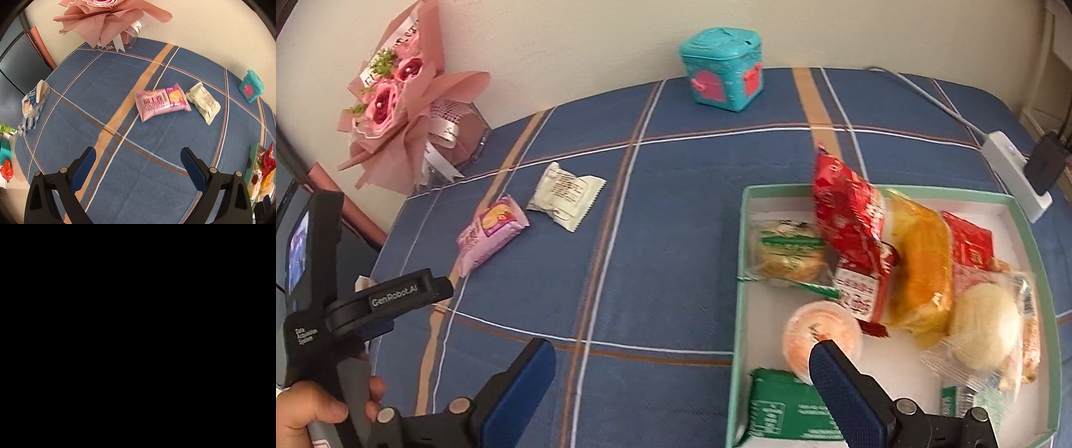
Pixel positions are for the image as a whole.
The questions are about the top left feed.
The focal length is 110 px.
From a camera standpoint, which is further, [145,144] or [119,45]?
[119,45]

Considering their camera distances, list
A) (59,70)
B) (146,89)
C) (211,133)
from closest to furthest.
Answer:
1. (211,133)
2. (146,89)
3. (59,70)

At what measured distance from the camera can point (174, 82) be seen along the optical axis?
0.797 ft

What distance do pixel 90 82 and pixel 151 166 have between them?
0.259 meters

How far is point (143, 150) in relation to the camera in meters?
0.189

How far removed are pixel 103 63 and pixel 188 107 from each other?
28.1cm

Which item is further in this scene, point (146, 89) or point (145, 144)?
point (146, 89)

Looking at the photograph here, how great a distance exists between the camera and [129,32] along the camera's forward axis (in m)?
0.220

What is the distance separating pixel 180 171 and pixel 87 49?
534 millimetres

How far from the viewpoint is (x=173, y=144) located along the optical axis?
7.42 inches

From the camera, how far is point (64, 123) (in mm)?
220

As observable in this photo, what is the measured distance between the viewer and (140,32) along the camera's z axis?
0.334 metres

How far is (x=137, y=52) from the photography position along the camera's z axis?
30.5cm

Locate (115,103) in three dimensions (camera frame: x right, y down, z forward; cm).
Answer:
(-4.9, -3.2, 23.1)

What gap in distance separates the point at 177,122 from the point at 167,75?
5.16 inches

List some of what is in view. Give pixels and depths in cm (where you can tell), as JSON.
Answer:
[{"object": "pink flower bouquet", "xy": [107, 19]}, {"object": "pink snack packet", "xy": [162, 103], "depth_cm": 18.6}, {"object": "blue-and-white bag", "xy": [32, 107]}, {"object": "teal box", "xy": [251, 86]}, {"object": "cream snack packet", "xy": [203, 102], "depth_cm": 19.8}]

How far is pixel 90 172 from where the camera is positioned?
17.5cm

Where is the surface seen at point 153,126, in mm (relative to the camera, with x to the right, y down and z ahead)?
(31, 17, 205)
